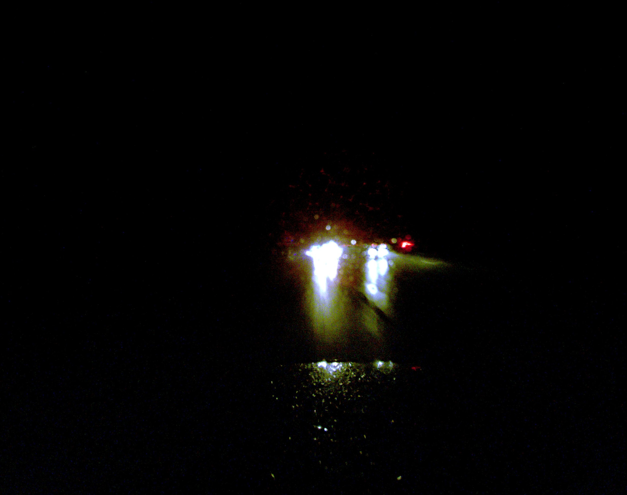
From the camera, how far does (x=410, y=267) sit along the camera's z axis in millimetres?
15692

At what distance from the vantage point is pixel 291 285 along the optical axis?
9.44 m

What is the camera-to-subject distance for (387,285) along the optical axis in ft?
29.1

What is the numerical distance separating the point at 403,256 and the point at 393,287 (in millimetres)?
17647

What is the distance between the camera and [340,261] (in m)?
22.7

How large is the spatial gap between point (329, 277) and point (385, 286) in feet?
11.4

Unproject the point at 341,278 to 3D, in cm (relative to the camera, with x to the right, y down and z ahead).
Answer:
(136, 145, 1116)

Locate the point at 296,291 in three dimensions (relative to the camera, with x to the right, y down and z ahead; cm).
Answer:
(-69, 156, 816)

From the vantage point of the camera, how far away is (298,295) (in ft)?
24.4

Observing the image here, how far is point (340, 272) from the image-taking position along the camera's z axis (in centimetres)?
1329

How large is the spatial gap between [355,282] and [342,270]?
185 inches

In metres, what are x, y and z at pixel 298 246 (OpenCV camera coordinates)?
(-5.01, -1.14, 65.96)

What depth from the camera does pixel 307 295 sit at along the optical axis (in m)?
7.50

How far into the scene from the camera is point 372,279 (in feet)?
34.1

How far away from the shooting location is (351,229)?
2801 millimetres

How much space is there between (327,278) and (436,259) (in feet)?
39.8

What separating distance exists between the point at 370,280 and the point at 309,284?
9.49 ft
